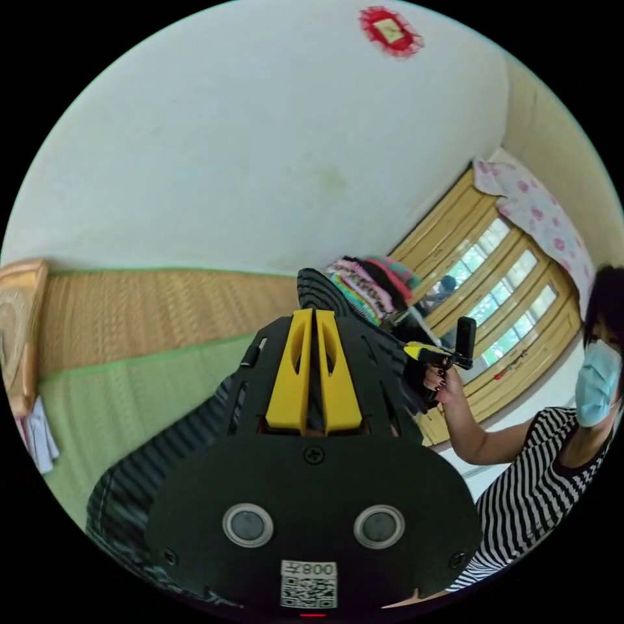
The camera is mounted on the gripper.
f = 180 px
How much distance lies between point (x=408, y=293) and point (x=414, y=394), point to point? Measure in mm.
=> About 710mm, straight-line.
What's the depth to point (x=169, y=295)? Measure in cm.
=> Maybe 39.5cm.
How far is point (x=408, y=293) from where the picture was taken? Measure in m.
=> I'd say 1.201m.
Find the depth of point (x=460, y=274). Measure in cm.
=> Depth: 127.8cm.
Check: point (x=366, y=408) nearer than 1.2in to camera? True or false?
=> False.
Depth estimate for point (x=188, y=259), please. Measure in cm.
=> It's 47.0cm away.
